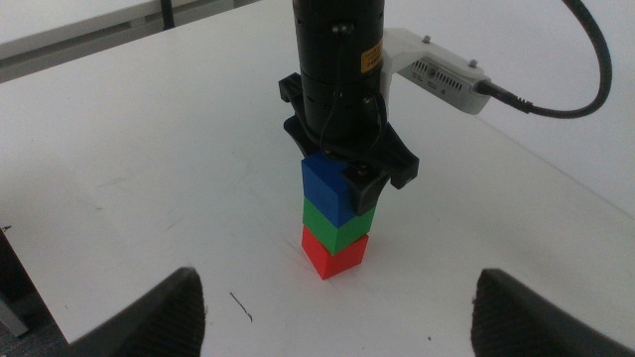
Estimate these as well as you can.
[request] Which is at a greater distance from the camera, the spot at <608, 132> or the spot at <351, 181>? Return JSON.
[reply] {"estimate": "spot at <608, 132>"}
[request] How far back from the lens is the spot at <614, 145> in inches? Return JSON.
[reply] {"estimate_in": 22.2}
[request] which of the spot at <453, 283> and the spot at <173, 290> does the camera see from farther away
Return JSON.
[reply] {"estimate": "spot at <453, 283>"}
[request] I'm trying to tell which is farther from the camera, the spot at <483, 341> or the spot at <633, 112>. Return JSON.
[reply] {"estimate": "spot at <633, 112>"}
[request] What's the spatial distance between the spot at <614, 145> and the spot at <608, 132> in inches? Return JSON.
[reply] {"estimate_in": 0.7}
